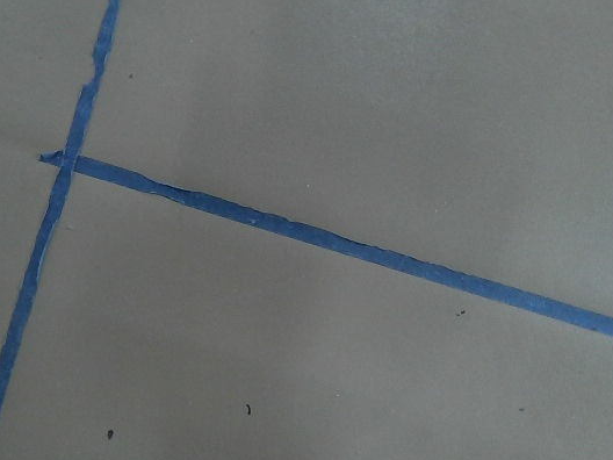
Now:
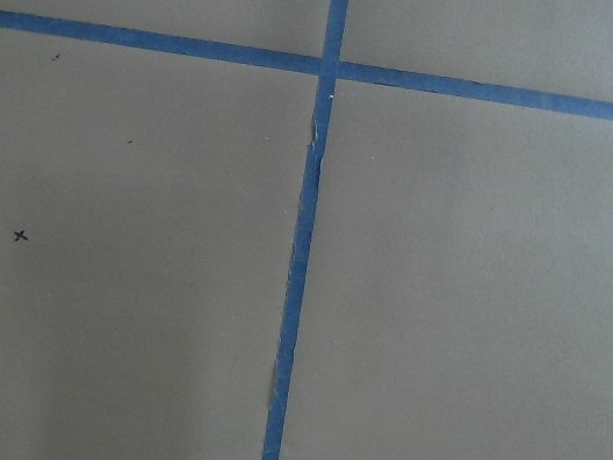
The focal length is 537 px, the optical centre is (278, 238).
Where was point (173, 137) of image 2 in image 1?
[567, 413]
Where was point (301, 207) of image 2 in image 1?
out of view
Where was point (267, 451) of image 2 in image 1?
out of view
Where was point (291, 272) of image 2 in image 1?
out of view
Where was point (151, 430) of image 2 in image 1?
out of view
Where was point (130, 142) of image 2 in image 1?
[522, 410]
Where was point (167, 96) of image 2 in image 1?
[569, 371]
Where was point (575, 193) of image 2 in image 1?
out of view
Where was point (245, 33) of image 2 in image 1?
out of view
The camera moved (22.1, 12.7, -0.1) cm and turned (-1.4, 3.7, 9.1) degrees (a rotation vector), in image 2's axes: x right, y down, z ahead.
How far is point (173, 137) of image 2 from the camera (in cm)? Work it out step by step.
In image 1: (567, 413)
Lens distortion: small
Without the rotation = (567, 413) rotated by (1.4, -3.7, -9.1) degrees = (544, 350)
Disparity in x = 544 - 173 = 371 px
Pixels from centre = 544 - 278 = 266 px
Depth = (focal length × move right - pixels from centre × move ahead) / disparity = (537 × 22.1 - 266 × (-0.1)) / 371 = (11867.7 - (-26.6)) / 371 = 11894.3 / 371 = 32.1 cm
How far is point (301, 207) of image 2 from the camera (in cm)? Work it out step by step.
In image 1: out of view, so can't triangulate
Depth ≈ 32.2 cm
